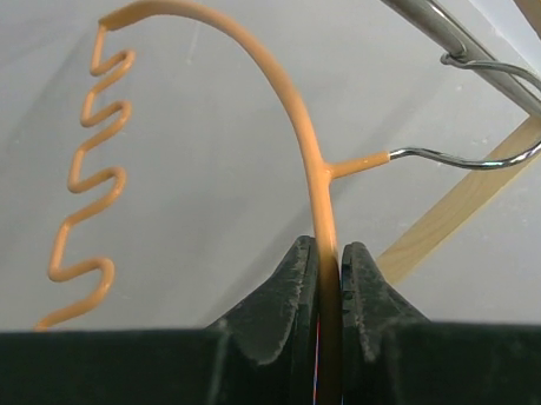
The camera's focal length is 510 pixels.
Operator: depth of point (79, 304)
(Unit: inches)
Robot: Approximately 20.5 inches.
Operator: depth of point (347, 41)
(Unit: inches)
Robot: Approximately 15.7 inches.
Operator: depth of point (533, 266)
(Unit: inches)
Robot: Approximately 24.5 inches.
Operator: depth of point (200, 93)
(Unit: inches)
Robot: Approximately 16.2 inches.
